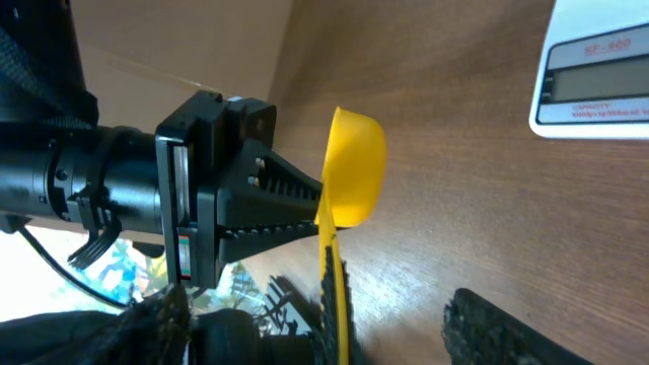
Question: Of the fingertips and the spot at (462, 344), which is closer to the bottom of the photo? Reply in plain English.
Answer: The spot at (462, 344) is nearer the bottom of the photo than the fingertips.

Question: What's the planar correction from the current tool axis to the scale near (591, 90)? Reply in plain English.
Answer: It's 16.9 cm right and 3.8 cm up in the gripper's frame.

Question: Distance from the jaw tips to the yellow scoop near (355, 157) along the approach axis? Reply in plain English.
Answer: 7.6 cm forward.

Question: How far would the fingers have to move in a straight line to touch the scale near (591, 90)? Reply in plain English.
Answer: 22.2 cm.

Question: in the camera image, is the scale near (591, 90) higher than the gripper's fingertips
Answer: Yes.

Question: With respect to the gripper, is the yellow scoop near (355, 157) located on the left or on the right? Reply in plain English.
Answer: I'd say right.

